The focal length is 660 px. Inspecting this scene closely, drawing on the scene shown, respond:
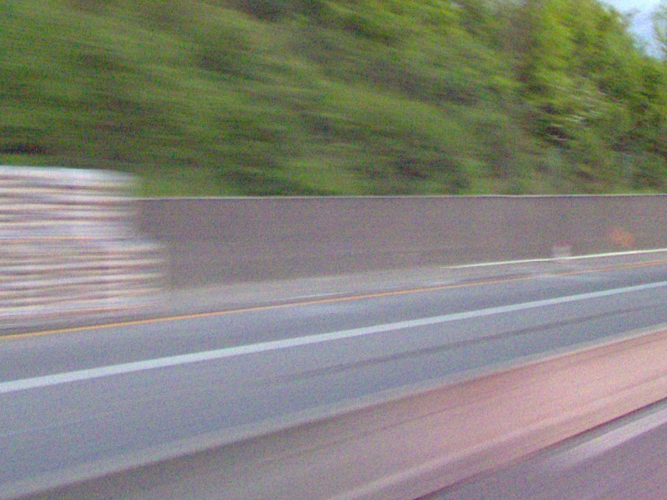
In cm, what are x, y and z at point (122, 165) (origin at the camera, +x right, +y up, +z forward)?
(-380, 146, 1182)

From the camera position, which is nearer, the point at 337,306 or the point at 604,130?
the point at 337,306

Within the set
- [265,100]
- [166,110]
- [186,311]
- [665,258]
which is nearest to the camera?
[186,311]

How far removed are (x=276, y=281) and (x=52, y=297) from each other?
167 inches

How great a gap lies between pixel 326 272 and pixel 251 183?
2.66m

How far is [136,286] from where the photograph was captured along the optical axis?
985 centimetres

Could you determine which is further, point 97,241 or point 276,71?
point 276,71

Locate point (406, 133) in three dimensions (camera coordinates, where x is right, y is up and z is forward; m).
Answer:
(1.81, 2.79, 16.18)

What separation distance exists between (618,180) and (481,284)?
1433 centimetres

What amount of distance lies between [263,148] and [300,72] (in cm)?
294

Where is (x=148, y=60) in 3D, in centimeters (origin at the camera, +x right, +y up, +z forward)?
(-335, 332, 1184)

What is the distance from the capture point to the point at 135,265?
9.95 metres

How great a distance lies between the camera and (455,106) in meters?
19.4

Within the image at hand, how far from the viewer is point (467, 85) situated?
1923cm

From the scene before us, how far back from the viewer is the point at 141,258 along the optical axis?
28.0ft

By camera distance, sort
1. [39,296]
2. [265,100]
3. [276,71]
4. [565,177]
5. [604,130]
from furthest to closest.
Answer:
[604,130] → [565,177] → [276,71] → [265,100] → [39,296]

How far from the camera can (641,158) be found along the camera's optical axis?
25153 mm

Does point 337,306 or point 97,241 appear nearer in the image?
point 97,241

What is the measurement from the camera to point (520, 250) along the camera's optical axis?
1618 centimetres

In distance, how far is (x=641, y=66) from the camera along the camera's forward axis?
1054 inches

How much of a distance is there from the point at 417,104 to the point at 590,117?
1200cm

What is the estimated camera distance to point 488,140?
1878 centimetres

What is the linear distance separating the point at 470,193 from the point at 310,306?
7.01 m
